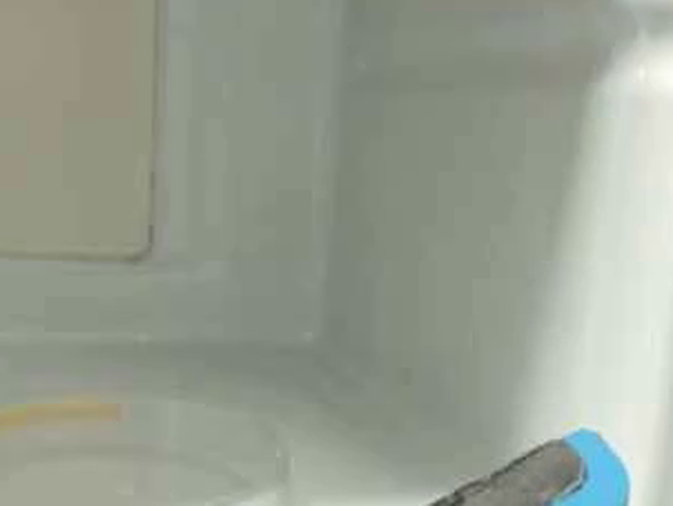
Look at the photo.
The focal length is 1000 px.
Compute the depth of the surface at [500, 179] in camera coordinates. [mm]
Depth: 325 mm.
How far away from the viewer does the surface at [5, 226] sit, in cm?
I'd say 44.5 cm.
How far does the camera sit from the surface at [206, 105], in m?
The depth is 0.454 m.
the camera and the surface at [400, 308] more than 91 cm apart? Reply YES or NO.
NO
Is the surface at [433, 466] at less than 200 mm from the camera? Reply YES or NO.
NO
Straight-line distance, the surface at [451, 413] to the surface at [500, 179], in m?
That's roughly 0.087 m.
